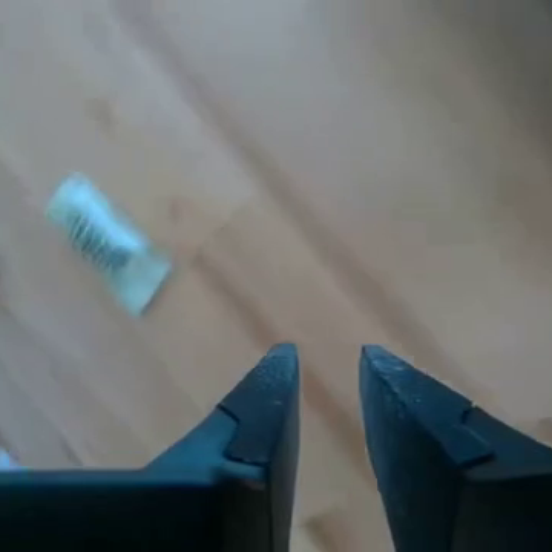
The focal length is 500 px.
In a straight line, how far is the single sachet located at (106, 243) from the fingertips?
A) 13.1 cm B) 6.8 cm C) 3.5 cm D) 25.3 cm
A

